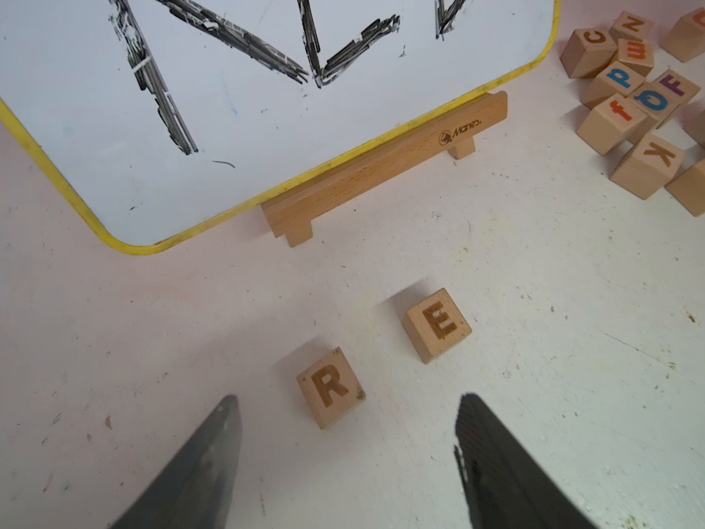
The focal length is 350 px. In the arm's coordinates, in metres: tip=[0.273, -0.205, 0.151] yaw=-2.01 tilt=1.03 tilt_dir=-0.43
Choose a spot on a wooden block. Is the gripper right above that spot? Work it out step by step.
Wooden block: at (327, 382)
Where the gripper would land: (352, 435)
Gap right in the image ≈ -0.013 m
Gap up in the image ≈ 0.024 m
Image right, in the arm's axes = (cos(yaw), sin(yaw)) = (cos(-2.01), sin(-2.01)) = (-0.425, -0.905)
Image up, in the arm's axes = (-sin(yaw), cos(yaw)) = (0.905, -0.425)
Move = gap right · image right + gap up · image up = -0.013 · (-0.425, -0.905) + 0.024 · (0.905, -0.425) = (0.027, 0.002) m
New position = tip + move = (0.273, -0.205) + (0.027, 0.002) = (0.300, -0.203) m
Distance to move = √(0.027² + 0.002²) = 0.027 m
Lined up (within 0.02 m)? 0.027 ≥ 0.02, so no
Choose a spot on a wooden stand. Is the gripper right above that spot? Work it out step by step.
Wooden stand: at (331, 189)
Where the gripper would land: (352, 435)
Gap right in the image ≈ -0.013 m
Gap up in the image ≈ 0.126 m
Image right, in the arm's axes = (cos(yaw), sin(yaw)) = (cos(-2.01), sin(-2.01)) = (-0.425, -0.905)
Image up, in the arm's axes = (-sin(yaw), cos(yaw)) = (0.905, -0.425)
Move = gap right · image right + gap up · image up = -0.013 · (-0.425, -0.905) + 0.126 · (0.905, -0.425) = (0.120, -0.042) m
New position = tip + move = (0.273, -0.205) + (0.120, -0.042) = (0.393, -0.247) m
Distance to move = √(0.120² + (-0.042)²) = 0.127 m
Lined up (within 0.02 m)? 0.127 ≥ 0.02, so no
